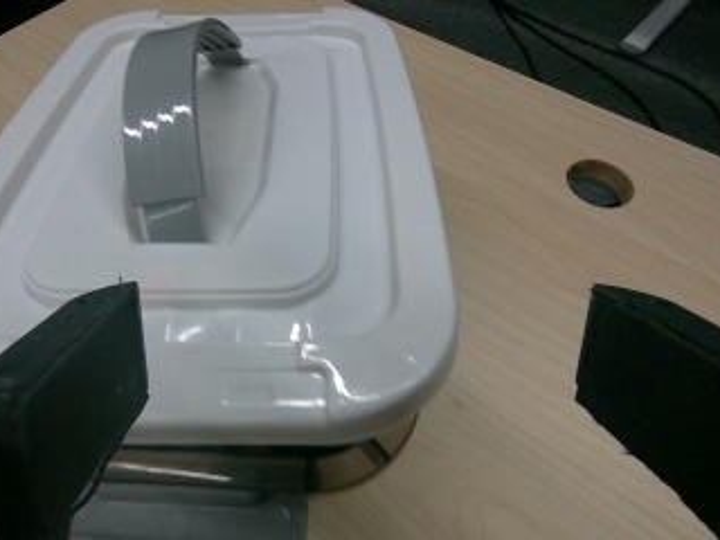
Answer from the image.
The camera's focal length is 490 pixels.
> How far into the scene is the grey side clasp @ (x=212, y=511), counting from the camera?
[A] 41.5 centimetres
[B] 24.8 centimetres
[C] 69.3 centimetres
B
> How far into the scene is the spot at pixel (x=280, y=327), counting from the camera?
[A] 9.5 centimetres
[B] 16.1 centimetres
B
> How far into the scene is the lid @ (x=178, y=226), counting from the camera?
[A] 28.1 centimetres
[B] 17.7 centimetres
B
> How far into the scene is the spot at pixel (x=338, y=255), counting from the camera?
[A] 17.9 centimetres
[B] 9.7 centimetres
A
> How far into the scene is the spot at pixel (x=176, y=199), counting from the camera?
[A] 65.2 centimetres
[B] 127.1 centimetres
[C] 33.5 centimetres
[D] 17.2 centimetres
D
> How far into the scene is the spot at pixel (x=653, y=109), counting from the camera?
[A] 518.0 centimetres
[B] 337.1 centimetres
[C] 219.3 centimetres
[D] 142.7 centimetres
D
